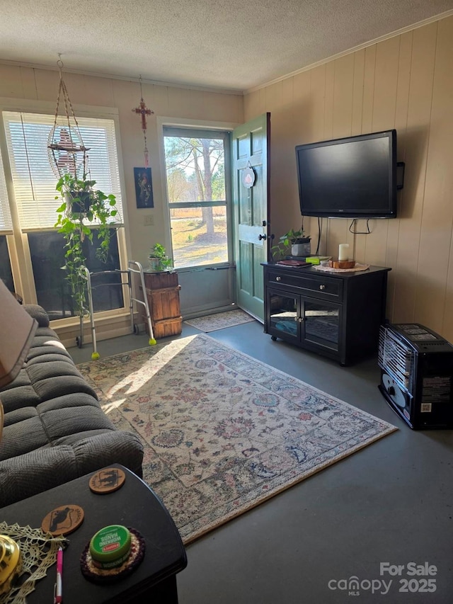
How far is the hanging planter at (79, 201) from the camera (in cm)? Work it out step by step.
Opposite edges: (65, 203), (90, 203)
True size ≈ 21.7 cm
Size in pixels = 90 - 65 = 25 px
Focal length ≈ 400 px
Depth = focal length * true size / size in pixels = 400 * 21.7 / 25 = 347.2 cm
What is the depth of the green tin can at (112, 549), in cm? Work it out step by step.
Opposite edges: (110, 525), (110, 568)
True size ≈ 8.8 cm
Size in pixels = 568 - 525 = 43 px
Depth = focal length * true size / size in pixels = 400 * 8.8 / 43 = 81.9 cm
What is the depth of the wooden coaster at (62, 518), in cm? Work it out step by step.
Opposite edges: (42, 530), (83, 510)
True size ≈ 10.8 cm
Size in pixels = sqrt((83 - 42)^2 + (530 - 510)^2) = 46 px
Depth = focal length * true size / size in pixels = 400 * 10.8 / 46 = 93.9 cm
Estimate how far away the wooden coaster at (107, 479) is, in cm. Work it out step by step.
Opposite edges: (88, 487), (125, 474)
True size ≈ 10.3 cm
Size in pixels = sqrt((125 - 88)^2 + (487 - 474)^2) = 39 px
Depth = focal length * true size / size in pixels = 400 * 10.3 / 39 = 105.6 cm
